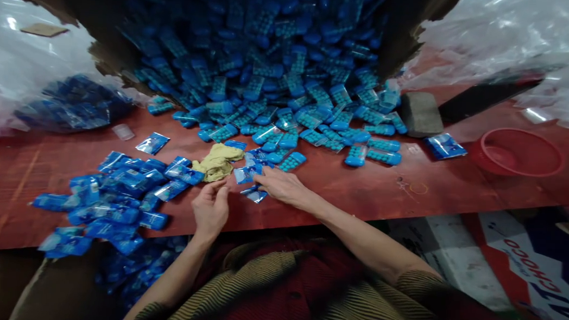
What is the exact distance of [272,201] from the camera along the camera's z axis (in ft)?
1.17

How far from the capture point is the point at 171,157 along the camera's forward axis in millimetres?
395

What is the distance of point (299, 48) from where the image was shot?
1.365 ft

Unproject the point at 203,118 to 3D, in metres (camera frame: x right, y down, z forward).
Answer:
(-0.213, -0.142, 0.431)

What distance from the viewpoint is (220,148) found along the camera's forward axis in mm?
396

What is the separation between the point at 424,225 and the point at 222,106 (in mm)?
1015

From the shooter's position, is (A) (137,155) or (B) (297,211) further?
(A) (137,155)

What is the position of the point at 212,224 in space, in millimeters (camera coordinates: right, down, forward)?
(-114, 135, 252)

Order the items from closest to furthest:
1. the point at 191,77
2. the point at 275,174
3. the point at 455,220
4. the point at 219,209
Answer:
the point at 219,209
the point at 275,174
the point at 191,77
the point at 455,220

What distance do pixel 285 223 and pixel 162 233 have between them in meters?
0.25

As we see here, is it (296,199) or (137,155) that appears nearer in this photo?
(296,199)

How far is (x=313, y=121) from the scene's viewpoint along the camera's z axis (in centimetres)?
42.2

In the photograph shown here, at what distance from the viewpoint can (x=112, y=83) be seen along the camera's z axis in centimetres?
42.3

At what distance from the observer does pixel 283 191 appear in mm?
299

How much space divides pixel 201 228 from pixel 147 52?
0.49 m

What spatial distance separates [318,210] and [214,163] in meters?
0.24

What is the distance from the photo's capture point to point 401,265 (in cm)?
24.9

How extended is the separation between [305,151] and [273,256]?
29.0 cm

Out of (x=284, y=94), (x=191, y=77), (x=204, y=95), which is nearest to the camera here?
(x=191, y=77)

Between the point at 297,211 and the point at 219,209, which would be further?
the point at 297,211

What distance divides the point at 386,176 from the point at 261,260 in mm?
341

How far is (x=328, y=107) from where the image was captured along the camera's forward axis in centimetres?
43.5

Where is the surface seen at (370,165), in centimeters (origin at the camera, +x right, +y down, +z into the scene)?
(19.2, 1.8, 41.8)
